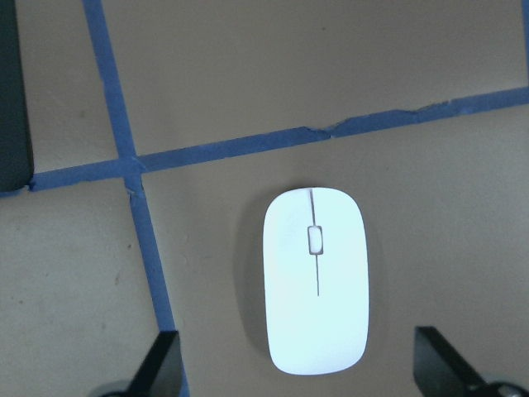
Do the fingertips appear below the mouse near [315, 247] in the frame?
yes
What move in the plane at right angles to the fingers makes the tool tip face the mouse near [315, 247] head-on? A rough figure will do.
right 1 centimeter / up 3 centimeters
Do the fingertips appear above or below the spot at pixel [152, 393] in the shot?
above
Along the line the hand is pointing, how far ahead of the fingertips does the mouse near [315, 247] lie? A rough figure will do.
5 centimeters
